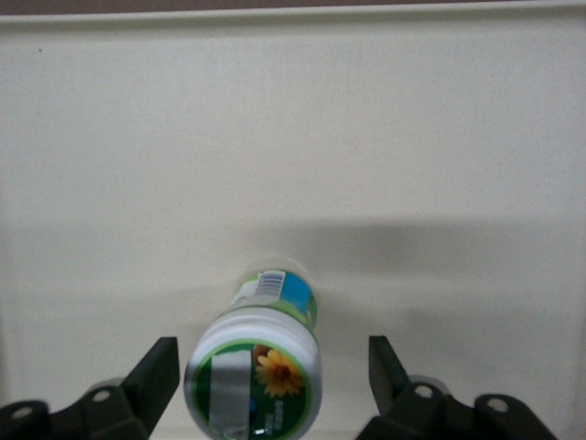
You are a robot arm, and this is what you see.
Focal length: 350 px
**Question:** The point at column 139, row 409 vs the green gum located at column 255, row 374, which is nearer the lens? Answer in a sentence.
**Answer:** Of the green gum located at column 255, row 374 and the point at column 139, row 409, the one nearer the lens is the point at column 139, row 409.

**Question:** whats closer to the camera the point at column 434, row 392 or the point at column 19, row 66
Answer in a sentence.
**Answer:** Weighing the point at column 434, row 392 against the point at column 19, row 66 for camera distance, the nearer is the point at column 434, row 392.

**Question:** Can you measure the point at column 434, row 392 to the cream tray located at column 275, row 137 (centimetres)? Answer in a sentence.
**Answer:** The point at column 434, row 392 and the cream tray located at column 275, row 137 sit about 15.2cm from each other.

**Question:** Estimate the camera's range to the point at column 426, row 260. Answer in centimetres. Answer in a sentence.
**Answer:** The z-distance from the camera to the point at column 426, row 260 is 21.0cm.

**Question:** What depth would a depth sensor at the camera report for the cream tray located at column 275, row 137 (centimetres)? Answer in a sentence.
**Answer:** The cream tray located at column 275, row 137 has a depth from the camera of 20.3cm.

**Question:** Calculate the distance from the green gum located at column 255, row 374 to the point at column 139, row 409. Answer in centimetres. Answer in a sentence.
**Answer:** The vector from the green gum located at column 255, row 374 to the point at column 139, row 409 has a length of 4.3cm.

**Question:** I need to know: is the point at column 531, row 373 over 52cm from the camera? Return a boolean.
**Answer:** False

